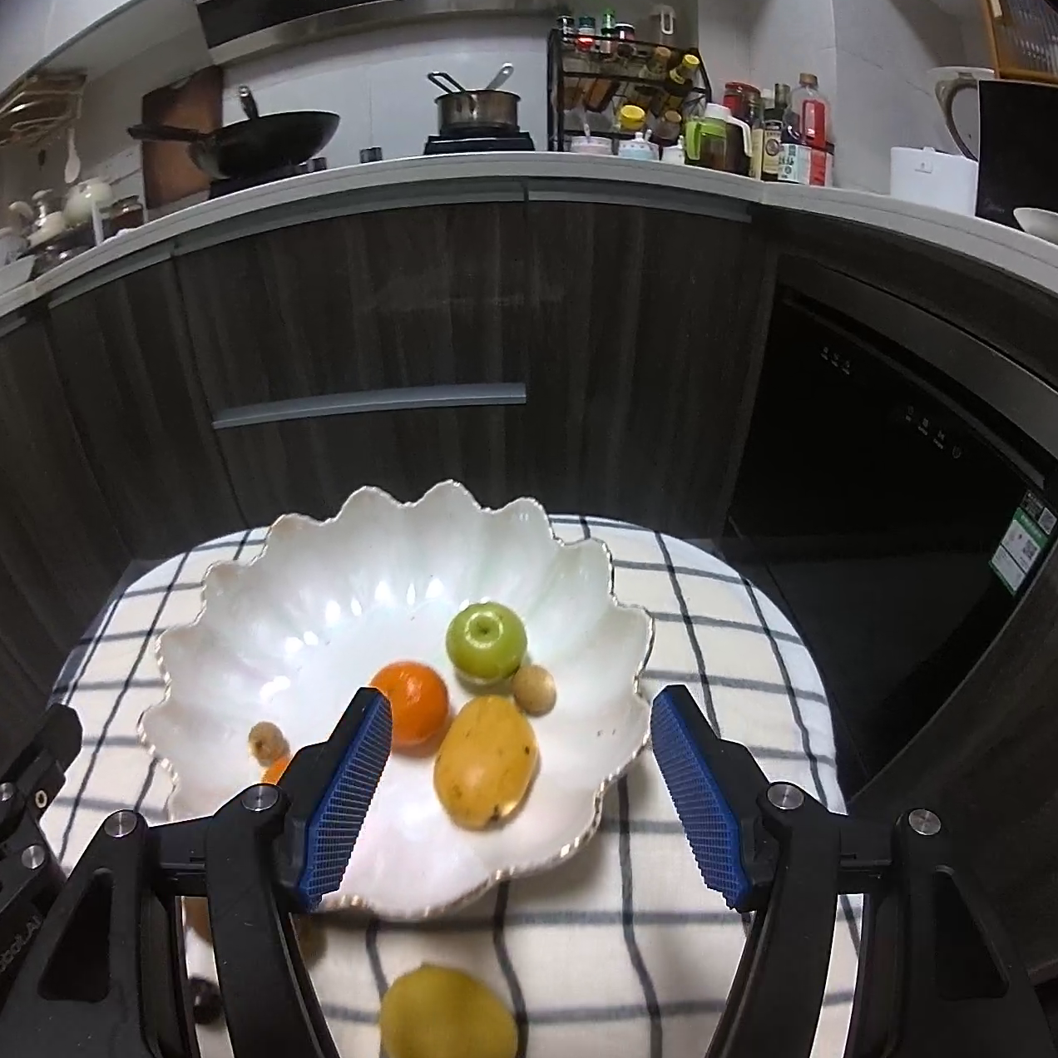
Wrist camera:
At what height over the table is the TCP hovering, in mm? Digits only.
155
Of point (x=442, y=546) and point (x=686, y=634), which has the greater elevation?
point (x=442, y=546)
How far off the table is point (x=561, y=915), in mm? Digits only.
0
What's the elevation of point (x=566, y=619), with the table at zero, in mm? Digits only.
32
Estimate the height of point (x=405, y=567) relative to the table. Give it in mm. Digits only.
26
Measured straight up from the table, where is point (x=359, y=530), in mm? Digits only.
50
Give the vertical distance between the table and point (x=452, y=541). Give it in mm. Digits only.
40
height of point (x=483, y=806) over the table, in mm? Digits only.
35
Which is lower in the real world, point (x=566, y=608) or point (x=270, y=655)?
point (x=270, y=655)
